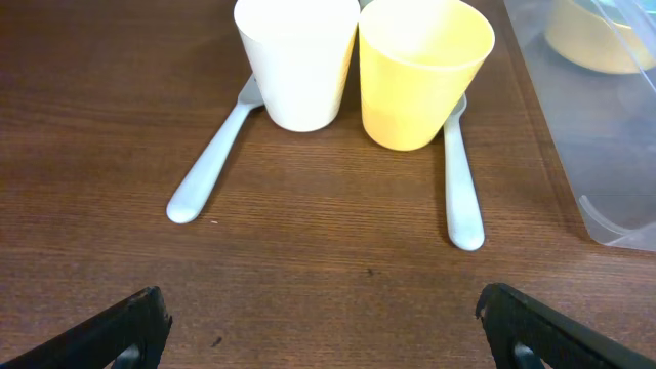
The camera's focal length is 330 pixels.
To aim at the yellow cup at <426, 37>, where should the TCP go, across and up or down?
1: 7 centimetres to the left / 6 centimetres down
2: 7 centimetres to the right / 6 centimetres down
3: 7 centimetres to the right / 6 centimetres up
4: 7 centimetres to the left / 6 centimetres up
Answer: 3
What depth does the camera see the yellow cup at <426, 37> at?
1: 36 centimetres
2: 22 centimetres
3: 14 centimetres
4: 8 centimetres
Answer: 2
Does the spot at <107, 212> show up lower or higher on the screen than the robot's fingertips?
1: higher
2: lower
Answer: 1
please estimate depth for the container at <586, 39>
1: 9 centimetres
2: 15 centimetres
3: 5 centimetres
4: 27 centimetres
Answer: 4
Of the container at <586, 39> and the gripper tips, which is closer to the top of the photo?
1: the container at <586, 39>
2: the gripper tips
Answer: 1
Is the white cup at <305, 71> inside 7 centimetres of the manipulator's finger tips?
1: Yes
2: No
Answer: 2
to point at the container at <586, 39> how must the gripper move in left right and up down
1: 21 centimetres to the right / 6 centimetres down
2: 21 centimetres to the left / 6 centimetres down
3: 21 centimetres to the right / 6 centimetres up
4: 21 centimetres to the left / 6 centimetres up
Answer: 3
